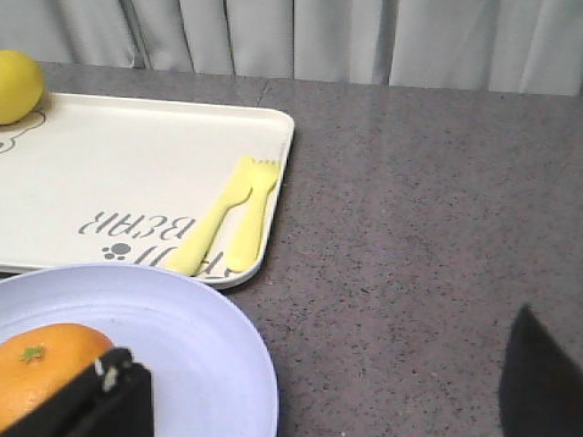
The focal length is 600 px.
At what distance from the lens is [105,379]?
9.9cm

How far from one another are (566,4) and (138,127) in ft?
1.482

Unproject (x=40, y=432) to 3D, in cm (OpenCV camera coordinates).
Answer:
(-3.4, 2.9, 8.4)

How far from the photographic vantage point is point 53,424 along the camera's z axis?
8.6 cm

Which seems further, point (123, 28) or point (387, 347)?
point (123, 28)

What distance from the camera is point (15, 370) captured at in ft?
0.918

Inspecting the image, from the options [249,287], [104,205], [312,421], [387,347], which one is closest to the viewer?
[312,421]

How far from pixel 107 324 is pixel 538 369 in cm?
32.3

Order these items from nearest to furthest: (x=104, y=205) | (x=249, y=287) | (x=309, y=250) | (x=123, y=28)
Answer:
(x=249, y=287), (x=309, y=250), (x=104, y=205), (x=123, y=28)

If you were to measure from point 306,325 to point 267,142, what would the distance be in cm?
23.5

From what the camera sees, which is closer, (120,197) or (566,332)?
(566,332)

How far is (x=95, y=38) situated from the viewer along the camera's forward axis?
0.714m

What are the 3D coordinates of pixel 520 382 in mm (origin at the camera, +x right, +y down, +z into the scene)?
(39, 28, 103)

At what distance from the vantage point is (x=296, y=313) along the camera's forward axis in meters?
0.397

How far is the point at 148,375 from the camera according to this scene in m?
0.117

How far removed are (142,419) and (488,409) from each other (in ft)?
0.898

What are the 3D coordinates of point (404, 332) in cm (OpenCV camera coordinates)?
(7.2, 7.3, 38.3)

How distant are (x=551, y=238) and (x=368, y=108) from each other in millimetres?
255

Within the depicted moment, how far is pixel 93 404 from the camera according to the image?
92 millimetres

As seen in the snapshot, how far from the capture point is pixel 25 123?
23.35 inches

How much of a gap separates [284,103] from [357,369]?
0.363m

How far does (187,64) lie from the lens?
2.348ft

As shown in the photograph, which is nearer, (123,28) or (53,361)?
(53,361)
